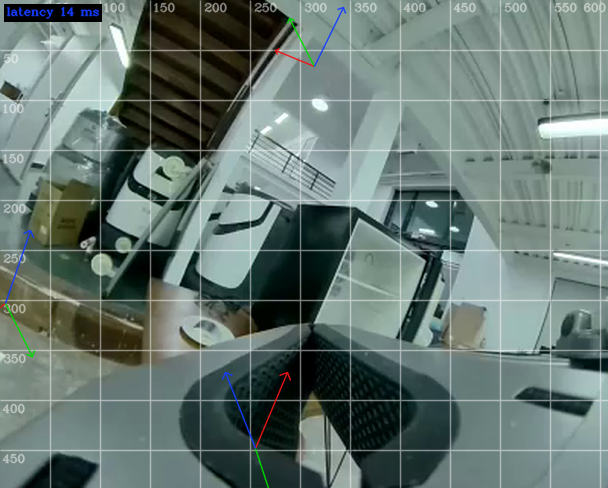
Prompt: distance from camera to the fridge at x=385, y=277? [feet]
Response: 3.7 ft

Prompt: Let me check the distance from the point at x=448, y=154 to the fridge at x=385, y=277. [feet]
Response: 10.4 ft

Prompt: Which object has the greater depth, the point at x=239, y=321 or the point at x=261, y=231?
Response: the point at x=261, y=231

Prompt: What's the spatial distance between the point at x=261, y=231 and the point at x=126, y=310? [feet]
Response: 4.8 ft

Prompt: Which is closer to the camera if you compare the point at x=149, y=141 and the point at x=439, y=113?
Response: the point at x=439, y=113

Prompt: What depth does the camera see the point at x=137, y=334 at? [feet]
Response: 4.9 ft

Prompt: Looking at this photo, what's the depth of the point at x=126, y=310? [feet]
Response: 5.3 ft

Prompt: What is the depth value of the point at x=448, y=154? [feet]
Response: 10.2 ft

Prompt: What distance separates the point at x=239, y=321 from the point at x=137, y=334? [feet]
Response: 3.8 ft

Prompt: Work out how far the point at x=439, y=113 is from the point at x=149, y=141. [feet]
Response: 15.2 ft

